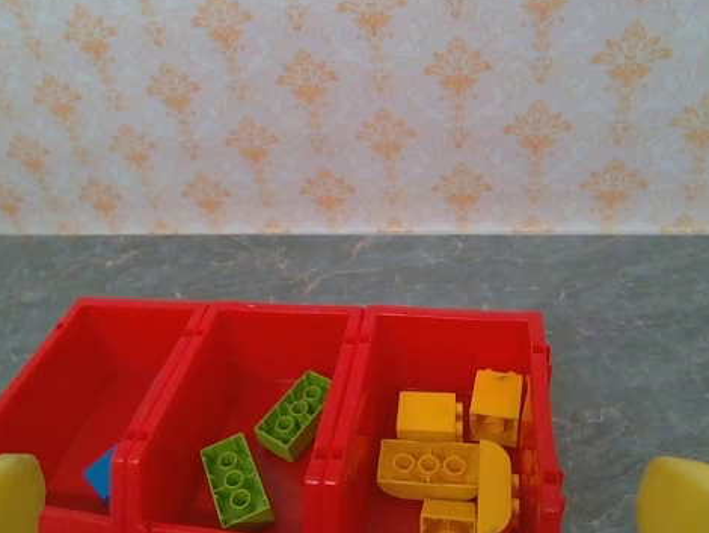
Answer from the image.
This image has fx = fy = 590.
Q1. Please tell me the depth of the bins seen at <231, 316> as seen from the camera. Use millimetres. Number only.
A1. 442

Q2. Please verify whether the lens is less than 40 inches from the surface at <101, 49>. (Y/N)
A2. Y.

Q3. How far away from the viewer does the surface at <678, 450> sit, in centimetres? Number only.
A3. 38.9

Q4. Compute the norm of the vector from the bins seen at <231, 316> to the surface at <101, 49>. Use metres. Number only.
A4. 0.334

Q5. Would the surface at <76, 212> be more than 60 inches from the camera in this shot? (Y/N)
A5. N.

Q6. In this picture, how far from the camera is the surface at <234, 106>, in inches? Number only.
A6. 23.4

